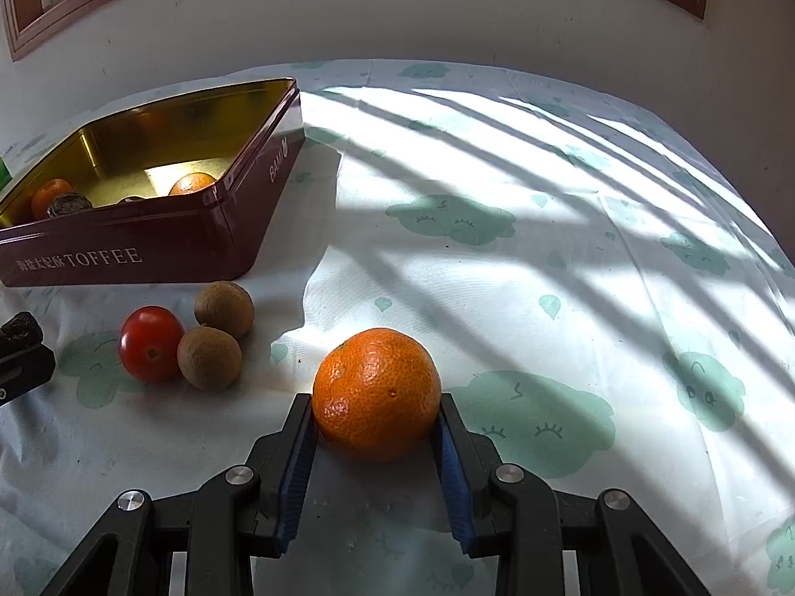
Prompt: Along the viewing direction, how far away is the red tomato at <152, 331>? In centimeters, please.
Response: 12.3

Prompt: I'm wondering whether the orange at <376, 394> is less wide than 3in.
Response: yes

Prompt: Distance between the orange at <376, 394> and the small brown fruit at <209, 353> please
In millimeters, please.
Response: 66

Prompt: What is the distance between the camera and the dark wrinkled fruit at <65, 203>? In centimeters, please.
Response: 19.1

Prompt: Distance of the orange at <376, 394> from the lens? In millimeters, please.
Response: 97

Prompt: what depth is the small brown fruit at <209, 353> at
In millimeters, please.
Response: 125

